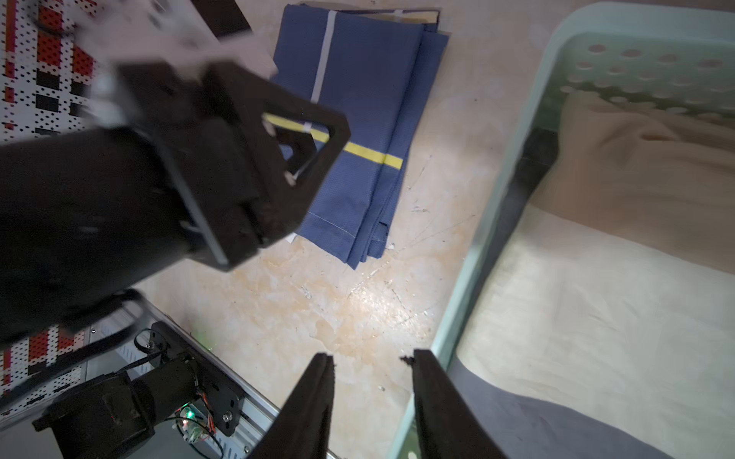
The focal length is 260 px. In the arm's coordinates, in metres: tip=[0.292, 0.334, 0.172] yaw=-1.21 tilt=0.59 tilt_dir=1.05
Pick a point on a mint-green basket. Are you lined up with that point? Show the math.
Mint-green basket: at (654, 56)
Spot straight below the gripper: (434, 282)
Offset right in the picture ≈ 0.114 m
Offset up in the picture ≈ 0.128 m
Picture right, in the arm's axes = (cos(yaw), sin(yaw)) = (cos(-1.21), sin(-1.21)) = (0.353, -0.936)
Picture up, in the arm's axes = (-sin(yaw), cos(yaw)) = (0.936, 0.353)
Move = offset right · picture right + offset up · picture up = 0.114 · (0.353, -0.936) + 0.128 · (0.936, 0.353) = (0.160, -0.062) m
New position = tip + move = (0.292, 0.334) + (0.160, -0.062) = (0.452, 0.272) m
Length of the move = √(0.160² + (-0.062)²) = 0.172 m
Lined up (within 0.02 m)? 0.172 ≥ 0.02, so no
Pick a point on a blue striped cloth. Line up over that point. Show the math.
Blue striped cloth: at (384, 59)
Spot straight below the gripper: (434, 282)
Offset right in the picture ≈ -0.045 m
Offset up in the picture ≈ 0.194 m
Picture right, in the arm's axes = (cos(yaw), sin(yaw)) = (cos(-1.21), sin(-1.21)) = (0.353, -0.936)
Picture up, in the arm's axes = (-sin(yaw), cos(yaw)) = (0.936, 0.353)
Move = offset right · picture right + offset up · picture up = -0.045 · (0.353, -0.936) + 0.194 · (0.936, 0.353) = (0.166, 0.111) m
New position = tip + move = (0.292, 0.334) + (0.166, 0.111) = (0.458, 0.445) m
Length of the move = √(0.166² + 0.111²) = 0.200 m
Lined up already (within 0.02 m)? 0.200 ≥ 0.02, so no
